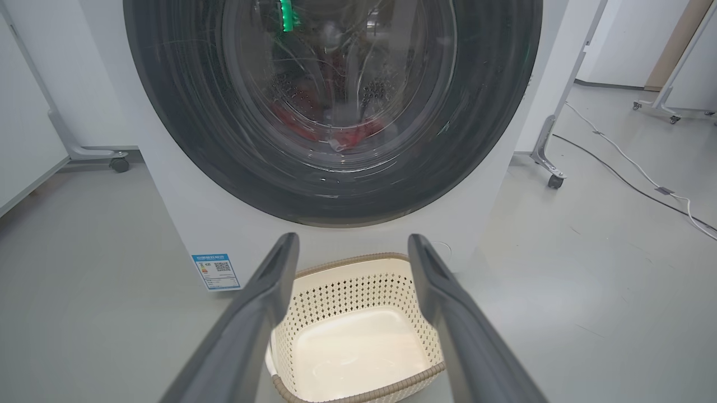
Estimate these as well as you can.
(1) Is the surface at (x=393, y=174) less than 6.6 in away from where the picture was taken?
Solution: No
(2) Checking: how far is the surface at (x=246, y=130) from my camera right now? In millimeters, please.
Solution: 372
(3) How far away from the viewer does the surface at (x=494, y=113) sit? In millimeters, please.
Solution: 357
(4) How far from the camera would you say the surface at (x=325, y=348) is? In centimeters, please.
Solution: 47.5
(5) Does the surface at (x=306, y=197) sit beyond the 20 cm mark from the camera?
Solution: Yes
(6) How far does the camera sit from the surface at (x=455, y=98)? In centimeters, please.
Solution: 36.2
